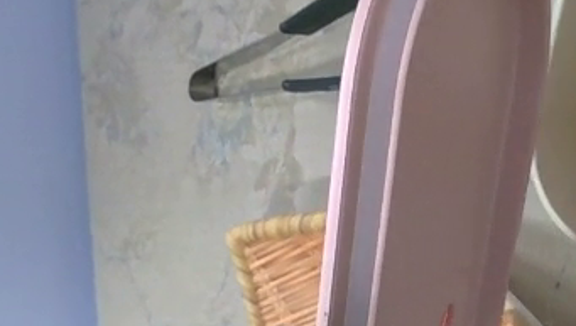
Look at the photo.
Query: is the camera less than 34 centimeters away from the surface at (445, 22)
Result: Yes.
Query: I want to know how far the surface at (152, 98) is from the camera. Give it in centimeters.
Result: 54.9 centimeters.
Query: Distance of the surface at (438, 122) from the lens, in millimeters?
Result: 141 millimeters.
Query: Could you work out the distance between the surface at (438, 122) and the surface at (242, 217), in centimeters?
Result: 31.9 centimeters.
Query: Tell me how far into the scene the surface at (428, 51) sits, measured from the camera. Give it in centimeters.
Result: 13.3 centimeters.
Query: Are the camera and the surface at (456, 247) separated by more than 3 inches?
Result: Yes.
